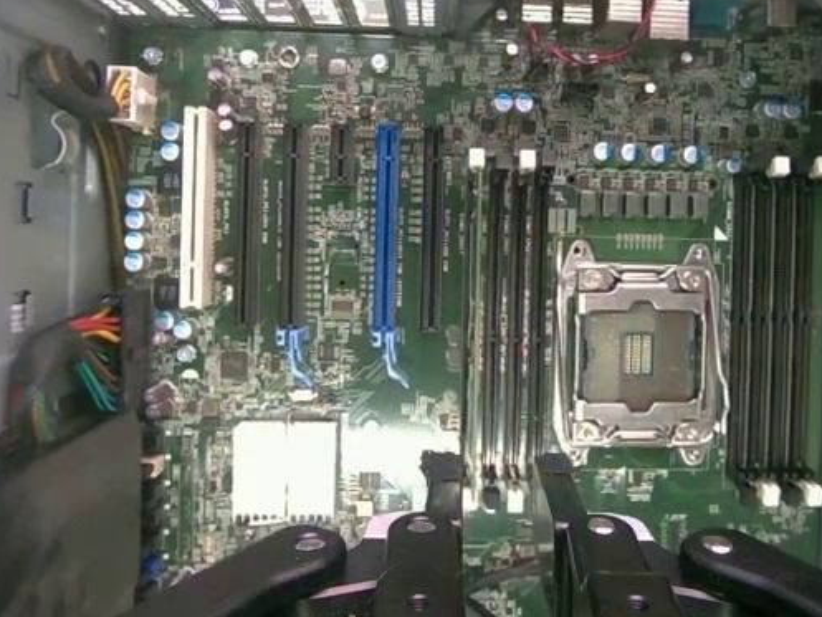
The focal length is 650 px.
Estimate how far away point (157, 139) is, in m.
0.289
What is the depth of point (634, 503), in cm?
30.1
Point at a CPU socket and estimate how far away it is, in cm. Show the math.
Pixel: (639, 373)
Edge pixels: (639, 445), (644, 265)
Span in pixels = √((644 - 639)² + (445 - 265)²) = 180 px
Physical span ≈ 8.2 cm
Depth = focal length · physical span / span in pixels = 650 · 8.2 / 180 = 29.6 cm
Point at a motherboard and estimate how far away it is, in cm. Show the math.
Pixel: (414, 245)
Edge pixels: (477, 35), (488, 571)
Span in pixels = √((488 - 477)² + (571 - 35)²) = 536 px
Physical span ≈ 24.4 cm
Depth = focal length · physical span / span in pixels = 650 · 24.4 / 536 = 29.6 cm
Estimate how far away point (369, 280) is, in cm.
29.4
